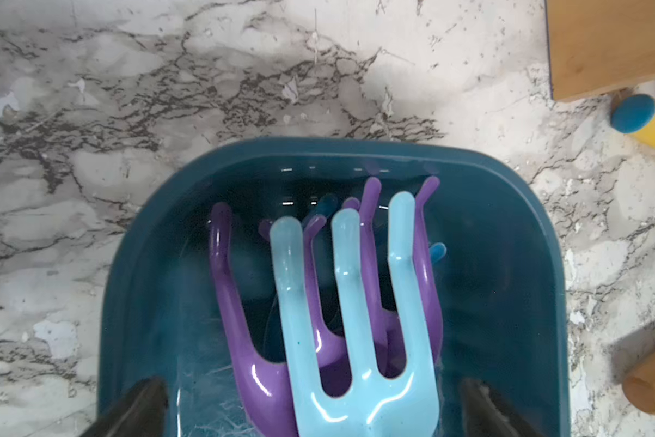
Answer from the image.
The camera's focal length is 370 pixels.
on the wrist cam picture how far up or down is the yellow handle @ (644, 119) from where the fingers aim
Up 0.8in
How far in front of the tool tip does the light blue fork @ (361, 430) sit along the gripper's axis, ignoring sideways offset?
Approx. 0.4in
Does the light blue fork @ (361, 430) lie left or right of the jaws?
Right
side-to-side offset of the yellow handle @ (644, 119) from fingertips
Right 8.4in
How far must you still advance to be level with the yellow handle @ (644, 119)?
Approx. 6.5in
